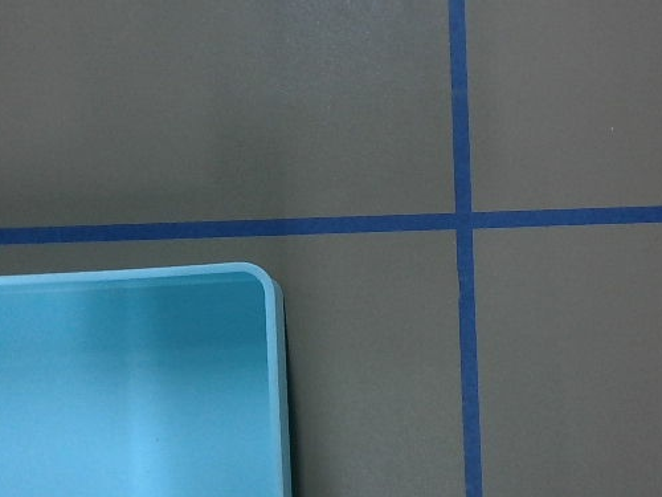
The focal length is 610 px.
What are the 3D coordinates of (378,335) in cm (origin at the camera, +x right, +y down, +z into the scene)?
(2.9, 5.4, 37.6)

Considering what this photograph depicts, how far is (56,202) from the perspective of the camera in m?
0.39

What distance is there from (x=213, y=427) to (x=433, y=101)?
0.24m

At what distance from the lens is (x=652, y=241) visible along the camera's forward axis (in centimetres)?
36.9

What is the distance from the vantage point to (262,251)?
0.38 metres

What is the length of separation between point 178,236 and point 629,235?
279mm

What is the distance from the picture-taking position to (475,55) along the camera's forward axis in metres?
0.38

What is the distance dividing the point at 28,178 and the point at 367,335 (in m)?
0.23

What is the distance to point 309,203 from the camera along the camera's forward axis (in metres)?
0.38

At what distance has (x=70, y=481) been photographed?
38.1 cm

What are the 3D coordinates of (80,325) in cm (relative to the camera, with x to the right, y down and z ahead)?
(-15.4, 4.7, 38.3)

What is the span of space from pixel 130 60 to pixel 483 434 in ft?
1.05

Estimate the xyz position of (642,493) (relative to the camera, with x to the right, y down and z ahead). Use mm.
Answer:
(189, 149, 368)

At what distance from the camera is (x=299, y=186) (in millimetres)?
379

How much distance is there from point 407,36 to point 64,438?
32.5 centimetres

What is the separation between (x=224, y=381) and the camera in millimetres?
378

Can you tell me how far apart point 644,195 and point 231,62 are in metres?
0.27

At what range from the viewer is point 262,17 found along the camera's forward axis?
38.1 centimetres
